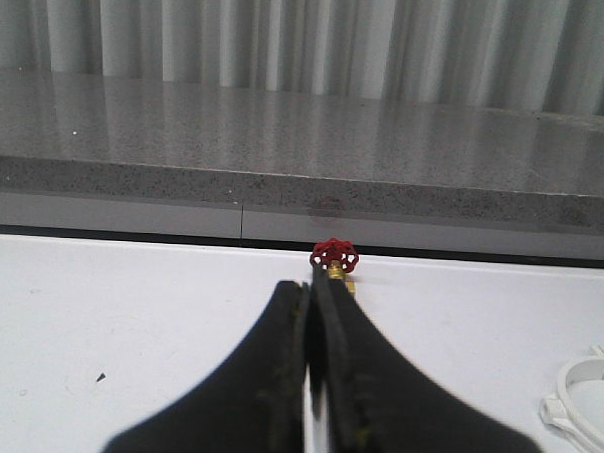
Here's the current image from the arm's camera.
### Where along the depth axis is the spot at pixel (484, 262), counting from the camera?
24.0 in

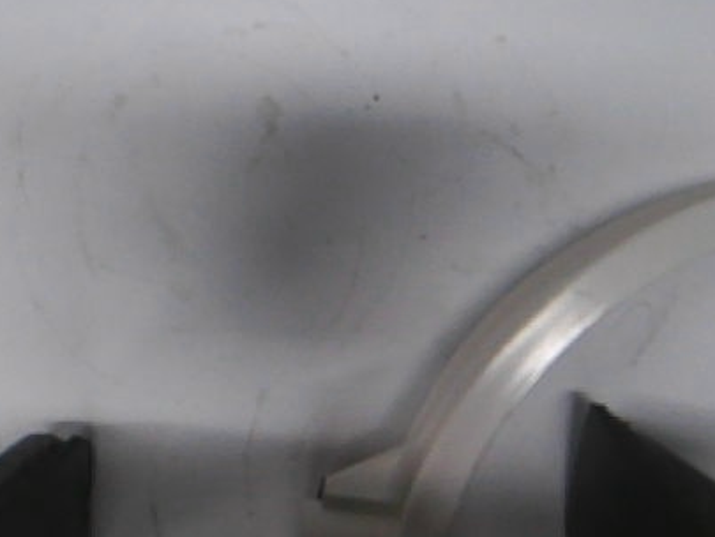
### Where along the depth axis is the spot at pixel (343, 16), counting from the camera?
4.8 in

